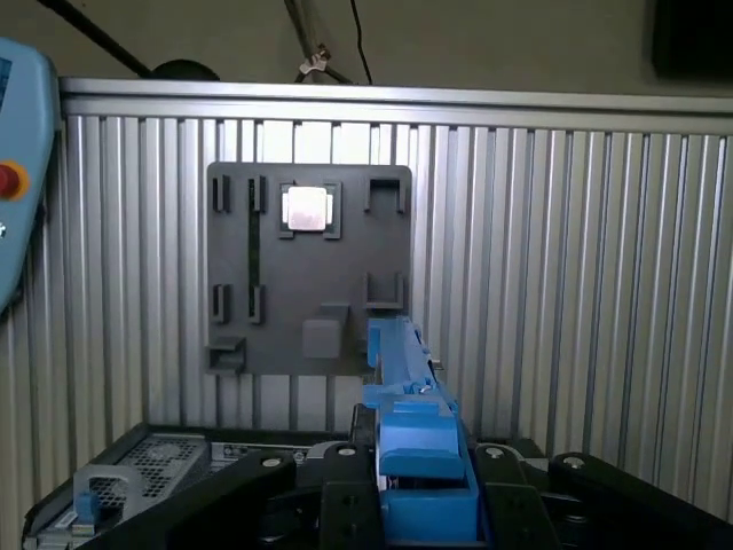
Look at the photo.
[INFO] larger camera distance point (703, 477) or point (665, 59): point (665, 59)
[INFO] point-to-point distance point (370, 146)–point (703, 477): 20.0 inches
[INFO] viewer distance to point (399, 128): 17.9 inches
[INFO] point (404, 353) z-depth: 6.4 inches
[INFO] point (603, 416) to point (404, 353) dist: 16.2 inches
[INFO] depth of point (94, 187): 18.0 inches
